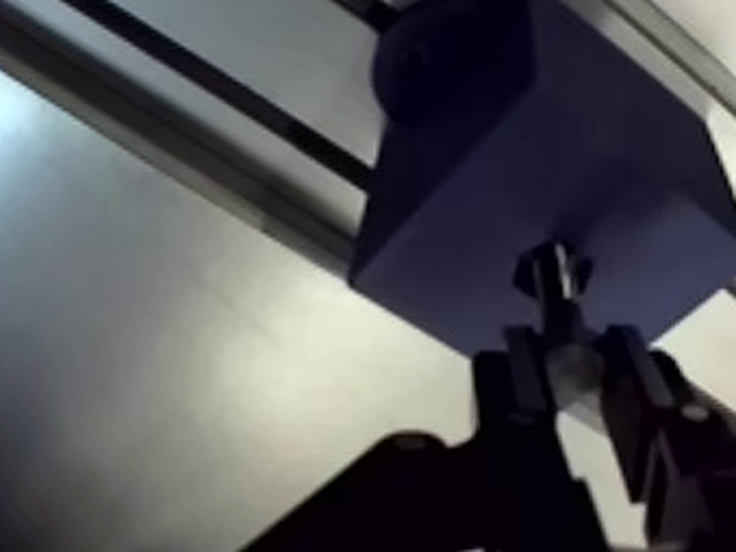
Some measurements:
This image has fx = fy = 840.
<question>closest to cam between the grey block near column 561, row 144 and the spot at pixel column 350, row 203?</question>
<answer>The grey block near column 561, row 144 is closer.</answer>
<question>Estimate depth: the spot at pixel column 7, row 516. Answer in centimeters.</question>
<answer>Its depth is about 42.9cm.</answer>
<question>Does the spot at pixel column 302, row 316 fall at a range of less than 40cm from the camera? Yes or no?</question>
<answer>yes</answer>
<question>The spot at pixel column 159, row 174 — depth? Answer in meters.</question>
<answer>Roughly 0.269m.</answer>
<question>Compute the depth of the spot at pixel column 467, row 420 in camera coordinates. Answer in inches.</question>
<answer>Maybe 13.0in.</answer>
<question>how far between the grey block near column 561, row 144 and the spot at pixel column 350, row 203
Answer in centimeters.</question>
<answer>Straight line: 11.4cm.</answer>
